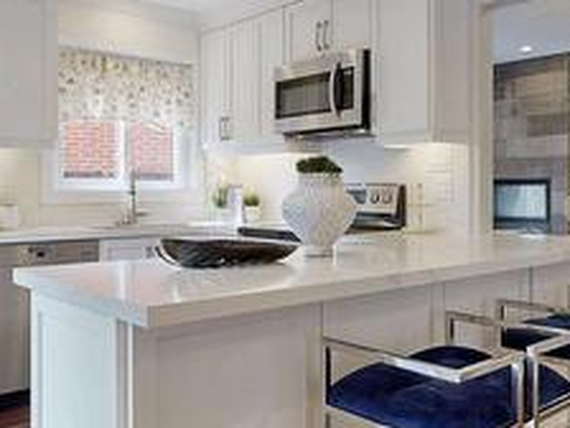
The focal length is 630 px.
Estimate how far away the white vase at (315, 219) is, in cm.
206.1
